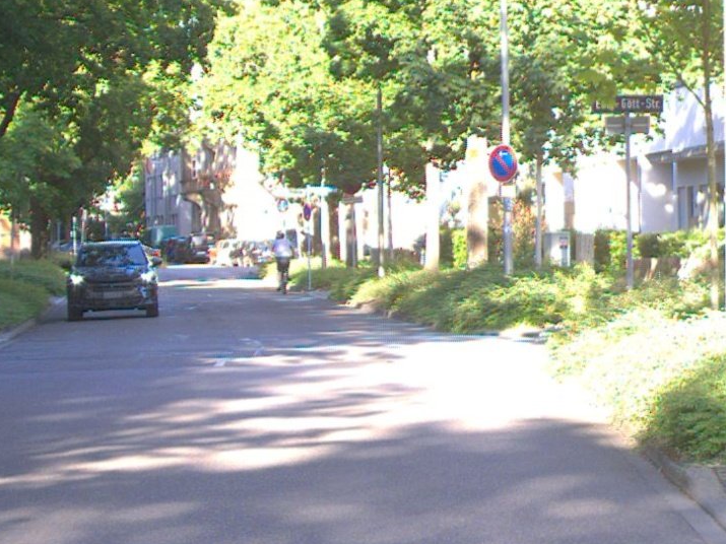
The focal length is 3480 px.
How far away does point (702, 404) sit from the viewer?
2159cm

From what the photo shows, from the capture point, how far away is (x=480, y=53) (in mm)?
69729

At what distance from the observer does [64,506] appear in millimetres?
17844

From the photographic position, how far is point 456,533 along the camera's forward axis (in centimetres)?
1673

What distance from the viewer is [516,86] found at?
57835mm

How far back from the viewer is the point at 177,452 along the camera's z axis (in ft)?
72.8

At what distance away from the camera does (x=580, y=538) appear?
1637cm

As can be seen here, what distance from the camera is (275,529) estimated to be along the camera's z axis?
55.2ft

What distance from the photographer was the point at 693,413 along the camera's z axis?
22.9 meters
